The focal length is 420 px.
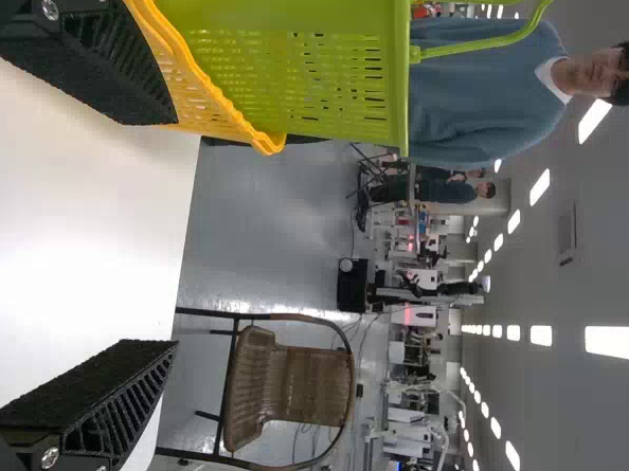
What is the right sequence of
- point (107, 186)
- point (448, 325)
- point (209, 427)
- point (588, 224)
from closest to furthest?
point (107, 186)
point (209, 427)
point (588, 224)
point (448, 325)

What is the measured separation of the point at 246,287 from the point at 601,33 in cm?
458.1

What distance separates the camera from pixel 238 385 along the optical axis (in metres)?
1.499

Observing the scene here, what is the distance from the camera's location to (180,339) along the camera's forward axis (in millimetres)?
1846

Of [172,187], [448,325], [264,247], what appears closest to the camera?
[172,187]

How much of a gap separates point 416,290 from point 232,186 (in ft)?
9.349

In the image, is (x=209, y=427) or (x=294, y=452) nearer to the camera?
(x=209, y=427)

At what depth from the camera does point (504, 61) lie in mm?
1209

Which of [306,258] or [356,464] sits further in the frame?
[356,464]

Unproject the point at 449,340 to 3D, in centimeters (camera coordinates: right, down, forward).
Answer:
(252.3, 196.7, 775.2)

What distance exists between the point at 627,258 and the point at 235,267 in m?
3.473

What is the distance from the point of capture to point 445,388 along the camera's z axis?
24.966ft

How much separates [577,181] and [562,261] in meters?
1.032

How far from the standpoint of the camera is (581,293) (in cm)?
455.9

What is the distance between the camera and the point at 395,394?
7683 millimetres

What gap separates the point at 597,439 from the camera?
3.996 metres

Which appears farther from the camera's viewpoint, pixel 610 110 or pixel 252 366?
pixel 610 110

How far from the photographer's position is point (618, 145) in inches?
152.60

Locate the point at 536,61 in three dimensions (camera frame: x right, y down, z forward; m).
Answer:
(0.653, -0.514, 1.197)

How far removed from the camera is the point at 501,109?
4.051ft

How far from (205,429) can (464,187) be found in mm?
4430

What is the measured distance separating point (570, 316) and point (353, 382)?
13.583 ft

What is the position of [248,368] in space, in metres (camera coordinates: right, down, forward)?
(-0.249, 0.503, 1.581)
